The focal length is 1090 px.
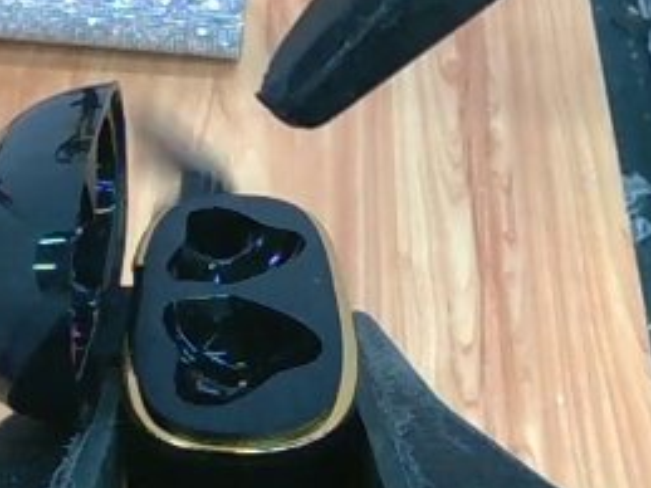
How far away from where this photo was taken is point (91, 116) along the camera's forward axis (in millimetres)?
105

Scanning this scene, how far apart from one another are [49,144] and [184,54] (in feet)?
1.380

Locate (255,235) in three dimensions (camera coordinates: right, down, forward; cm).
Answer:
(-0.8, -0.1, 12.5)

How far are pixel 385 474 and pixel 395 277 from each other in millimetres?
359

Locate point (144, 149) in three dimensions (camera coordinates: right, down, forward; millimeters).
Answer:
(-82, -42, 483)

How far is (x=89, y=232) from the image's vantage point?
0.327 ft

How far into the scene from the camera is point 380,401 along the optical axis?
0.111 m

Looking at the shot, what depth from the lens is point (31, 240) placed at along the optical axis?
3.70 inches

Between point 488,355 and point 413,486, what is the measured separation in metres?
0.349

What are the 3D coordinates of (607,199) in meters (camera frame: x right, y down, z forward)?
(0.124, -0.020, 0.492)

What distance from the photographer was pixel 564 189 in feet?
1.615

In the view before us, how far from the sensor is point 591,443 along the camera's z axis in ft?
1.361

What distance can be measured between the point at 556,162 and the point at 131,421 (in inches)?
16.73

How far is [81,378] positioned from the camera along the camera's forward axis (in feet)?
0.321

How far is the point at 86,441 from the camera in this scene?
9.7 cm

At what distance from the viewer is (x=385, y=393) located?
0.374ft
